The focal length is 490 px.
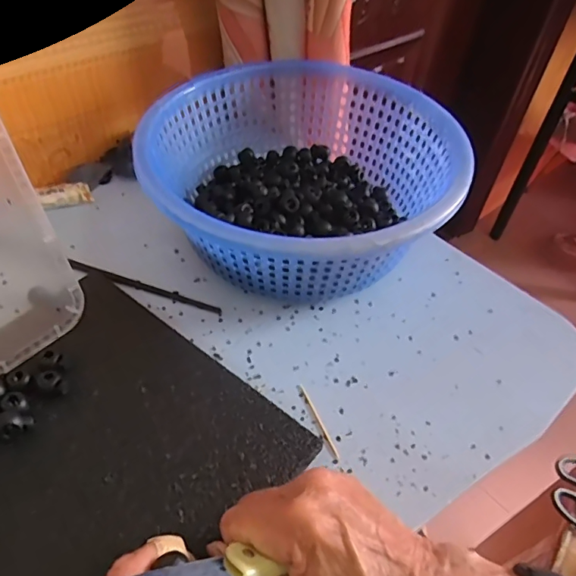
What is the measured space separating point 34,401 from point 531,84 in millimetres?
1426

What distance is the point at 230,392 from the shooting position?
355 mm

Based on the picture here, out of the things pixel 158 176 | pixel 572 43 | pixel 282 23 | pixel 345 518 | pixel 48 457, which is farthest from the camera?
pixel 572 43

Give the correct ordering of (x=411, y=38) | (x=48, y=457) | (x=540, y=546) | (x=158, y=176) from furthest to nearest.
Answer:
(x=411, y=38) > (x=540, y=546) > (x=158, y=176) > (x=48, y=457)

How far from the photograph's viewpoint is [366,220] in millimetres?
458

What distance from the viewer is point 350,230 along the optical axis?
17.65 inches

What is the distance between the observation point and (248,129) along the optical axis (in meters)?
0.534

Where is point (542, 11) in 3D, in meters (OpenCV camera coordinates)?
(0.602, -0.654, 1.166)

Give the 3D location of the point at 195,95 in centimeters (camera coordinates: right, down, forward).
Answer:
(-8.9, -18.7, 47.6)

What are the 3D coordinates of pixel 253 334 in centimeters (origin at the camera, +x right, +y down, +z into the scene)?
(-2.8, 3.8, 40.4)

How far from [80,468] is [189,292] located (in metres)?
0.168

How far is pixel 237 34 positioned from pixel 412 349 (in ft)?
1.211

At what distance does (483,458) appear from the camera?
13.42 inches

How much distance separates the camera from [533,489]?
1023 mm

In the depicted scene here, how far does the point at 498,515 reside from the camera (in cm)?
100.9

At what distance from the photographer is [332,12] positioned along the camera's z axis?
1.585ft

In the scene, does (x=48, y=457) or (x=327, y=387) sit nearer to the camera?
(x=48, y=457)

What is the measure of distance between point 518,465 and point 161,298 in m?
0.993

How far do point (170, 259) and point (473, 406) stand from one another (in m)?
0.288

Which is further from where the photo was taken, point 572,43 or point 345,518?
point 572,43

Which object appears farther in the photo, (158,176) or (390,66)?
(390,66)

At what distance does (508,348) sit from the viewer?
405mm

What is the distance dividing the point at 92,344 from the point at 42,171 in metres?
0.241
